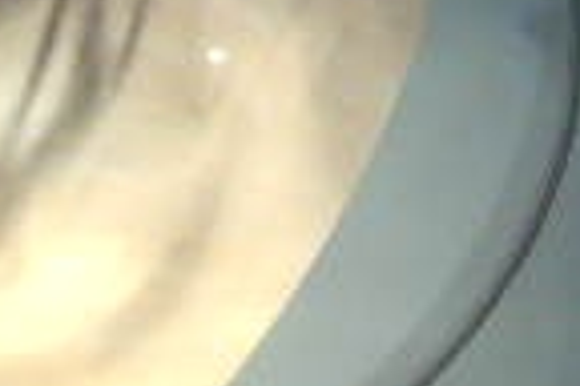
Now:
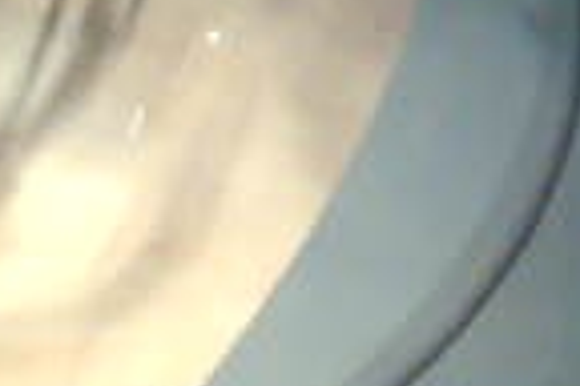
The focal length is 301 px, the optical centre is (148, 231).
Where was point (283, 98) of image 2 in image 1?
[287, 114]
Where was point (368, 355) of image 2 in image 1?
[372, 368]
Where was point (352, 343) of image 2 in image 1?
[356, 357]
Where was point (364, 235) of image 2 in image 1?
[365, 247]
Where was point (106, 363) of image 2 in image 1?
[111, 384]
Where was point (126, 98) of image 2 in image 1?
[129, 122]
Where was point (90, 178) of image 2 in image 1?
[97, 197]
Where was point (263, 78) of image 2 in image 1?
[268, 95]
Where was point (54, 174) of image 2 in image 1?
[60, 193]
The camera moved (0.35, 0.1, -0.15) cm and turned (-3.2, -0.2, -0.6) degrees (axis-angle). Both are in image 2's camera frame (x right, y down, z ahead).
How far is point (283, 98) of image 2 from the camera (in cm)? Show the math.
Match in image 1: (287, 114)
Lens distortion: too large to triangulate
Estimated depth: about 13.8 cm
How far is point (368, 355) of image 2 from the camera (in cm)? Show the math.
Match in image 1: (372, 368)
Lens distortion: too large to triangulate
Estimated depth: about 52.4 cm
